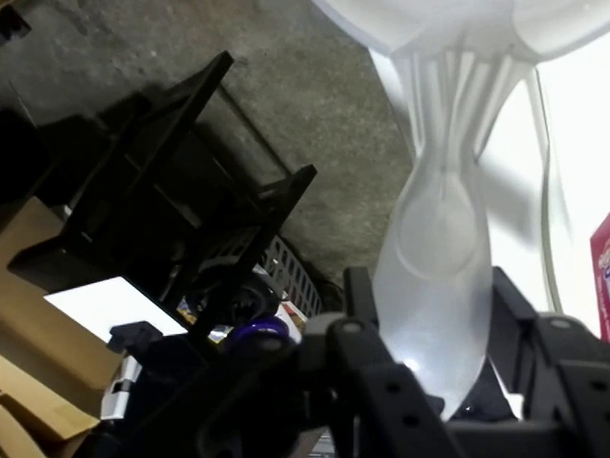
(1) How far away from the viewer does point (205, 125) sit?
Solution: It's about 1.59 meters away.
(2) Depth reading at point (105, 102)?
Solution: Depth: 1.64 meters.
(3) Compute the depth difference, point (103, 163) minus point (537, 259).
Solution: I'd say 1.08 meters.
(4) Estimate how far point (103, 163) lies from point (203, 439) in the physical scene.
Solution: It's about 1.53 meters.
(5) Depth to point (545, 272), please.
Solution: 0.43 meters.
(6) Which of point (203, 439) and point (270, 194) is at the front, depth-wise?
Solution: Point (203, 439), I think.
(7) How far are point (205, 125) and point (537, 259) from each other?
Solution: My estimate is 1.28 meters.
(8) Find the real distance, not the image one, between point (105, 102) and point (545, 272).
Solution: Around 1.49 meters, point to point.
